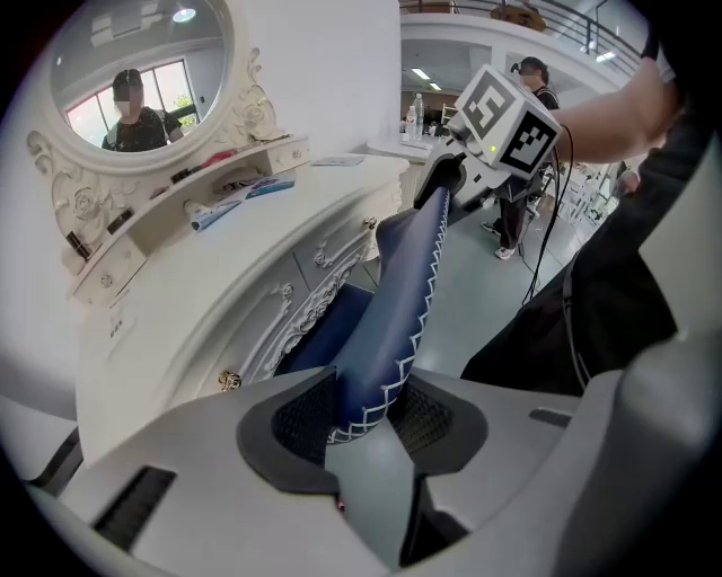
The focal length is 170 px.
Prompt: Depth-wise, the point at [441, 305] or the point at [416, 282]: which comes first?
Response: the point at [416, 282]

Prompt: Along the viewing direction, how far away is the point at [416, 286] (cm)?
Response: 9.8 centimetres

Prompt: How far is the point at [432, 172] from where the picture was taken (cm)?
Response: 19.9 centimetres

Prompt: What is the depth value of the point at [238, 239] (cm)?
Response: 21.1 centimetres

Prompt: How much distance separates the camera from the point at [489, 254] (cm)?
Response: 128.3 centimetres

Prompt: How far off is the point at [489, 254] from the point at [416, 286] (cm)?
Response: 165.8 centimetres

Prompt: distance camera the point at [482, 280]
(in cm)
Response: 112.0 centimetres

Prompt: Not the pixel distance, the real one: how far is the point at [416, 282] from the point at [432, 172] (cm)?
Response: 19.7 centimetres

